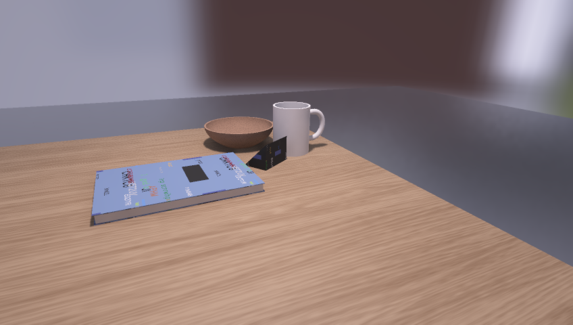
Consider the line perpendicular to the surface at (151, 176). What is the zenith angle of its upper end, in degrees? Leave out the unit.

0

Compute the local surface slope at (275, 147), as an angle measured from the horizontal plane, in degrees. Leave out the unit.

90

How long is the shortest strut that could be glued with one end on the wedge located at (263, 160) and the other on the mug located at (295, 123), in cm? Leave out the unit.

1.1

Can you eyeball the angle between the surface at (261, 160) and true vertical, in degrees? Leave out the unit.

0

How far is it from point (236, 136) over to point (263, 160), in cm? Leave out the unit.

9.1

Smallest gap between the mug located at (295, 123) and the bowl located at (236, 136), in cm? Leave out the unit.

0.8

